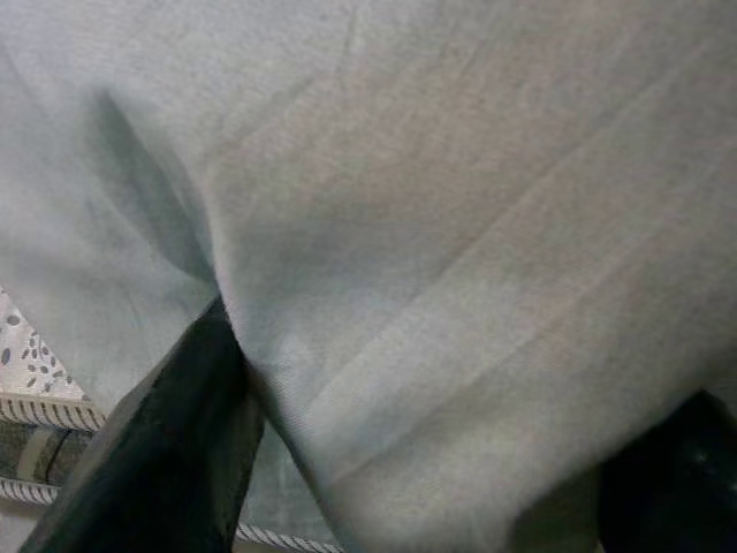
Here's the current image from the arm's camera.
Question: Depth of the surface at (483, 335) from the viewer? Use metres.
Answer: 0.059

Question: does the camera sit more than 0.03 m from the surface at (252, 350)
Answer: yes

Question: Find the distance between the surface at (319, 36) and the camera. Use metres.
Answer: 0.057

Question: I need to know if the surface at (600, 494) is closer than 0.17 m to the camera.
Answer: yes

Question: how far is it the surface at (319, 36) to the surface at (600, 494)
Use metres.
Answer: 0.073

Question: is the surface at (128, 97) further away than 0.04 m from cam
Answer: yes

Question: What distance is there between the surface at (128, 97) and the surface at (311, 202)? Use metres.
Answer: 0.031

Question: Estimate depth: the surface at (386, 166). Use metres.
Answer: 0.057

